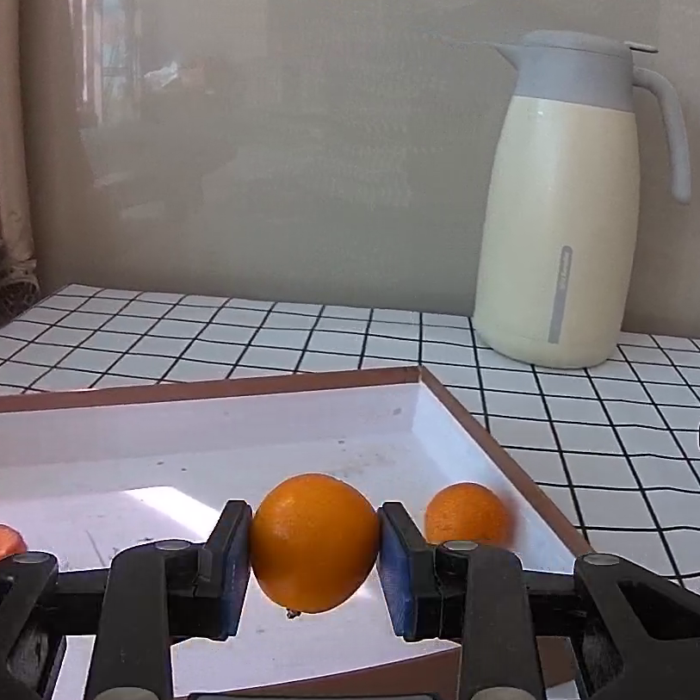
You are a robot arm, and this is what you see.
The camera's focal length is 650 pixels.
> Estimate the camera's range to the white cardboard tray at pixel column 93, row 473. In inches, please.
13.8 in.
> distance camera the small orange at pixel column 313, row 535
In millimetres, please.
134 mm.
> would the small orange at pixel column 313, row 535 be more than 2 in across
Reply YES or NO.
NO.
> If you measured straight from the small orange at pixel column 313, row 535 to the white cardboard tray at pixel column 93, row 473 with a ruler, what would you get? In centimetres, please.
25.2 cm.
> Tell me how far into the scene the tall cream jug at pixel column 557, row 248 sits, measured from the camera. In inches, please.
18.5 in.
